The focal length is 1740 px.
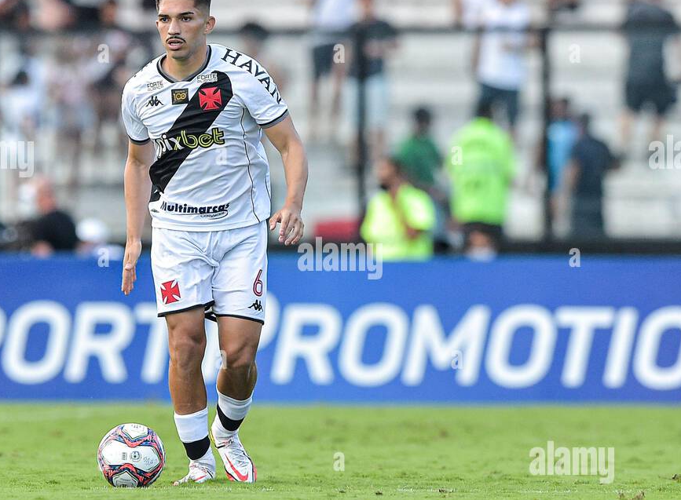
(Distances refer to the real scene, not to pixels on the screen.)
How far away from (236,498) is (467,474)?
2084 millimetres

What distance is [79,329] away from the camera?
16.1m

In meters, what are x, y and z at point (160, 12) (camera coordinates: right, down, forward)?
(-0.94, -1.24, 9.11)

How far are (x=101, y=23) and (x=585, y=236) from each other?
20.3 ft

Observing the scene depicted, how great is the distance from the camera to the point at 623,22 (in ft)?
62.8

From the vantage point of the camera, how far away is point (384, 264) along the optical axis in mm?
16127

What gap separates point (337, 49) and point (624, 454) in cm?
659

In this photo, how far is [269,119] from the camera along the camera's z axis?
30.6ft

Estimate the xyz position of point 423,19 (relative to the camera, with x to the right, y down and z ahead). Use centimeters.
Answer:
(110, -305, 2306)

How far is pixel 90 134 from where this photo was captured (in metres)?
17.3

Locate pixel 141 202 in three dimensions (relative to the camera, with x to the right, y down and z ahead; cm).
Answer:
(-109, -26, 955)

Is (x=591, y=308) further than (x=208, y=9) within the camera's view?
Yes

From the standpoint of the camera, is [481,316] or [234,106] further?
[481,316]

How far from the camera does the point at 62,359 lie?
16.1 m

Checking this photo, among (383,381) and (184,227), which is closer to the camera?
(184,227)

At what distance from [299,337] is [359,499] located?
707cm

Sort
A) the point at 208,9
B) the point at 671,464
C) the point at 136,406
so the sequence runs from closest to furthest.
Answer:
the point at 208,9 < the point at 671,464 < the point at 136,406

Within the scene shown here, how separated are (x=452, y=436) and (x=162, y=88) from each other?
488cm

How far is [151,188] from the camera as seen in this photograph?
961cm

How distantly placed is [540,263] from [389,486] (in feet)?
21.9

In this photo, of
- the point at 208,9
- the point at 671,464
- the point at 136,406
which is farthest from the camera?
the point at 136,406

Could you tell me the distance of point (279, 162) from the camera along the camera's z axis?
1756 centimetres

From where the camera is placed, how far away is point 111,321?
52.8 feet
